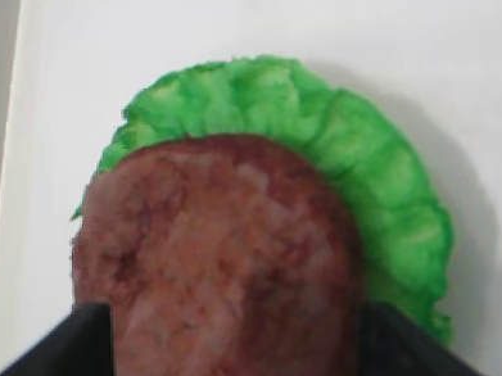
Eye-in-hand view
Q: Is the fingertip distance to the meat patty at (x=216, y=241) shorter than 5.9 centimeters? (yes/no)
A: yes
